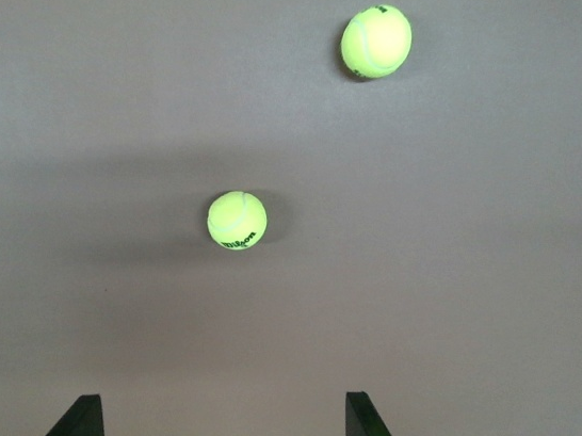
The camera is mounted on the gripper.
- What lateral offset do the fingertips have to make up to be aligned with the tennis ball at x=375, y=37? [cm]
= 13.3 right
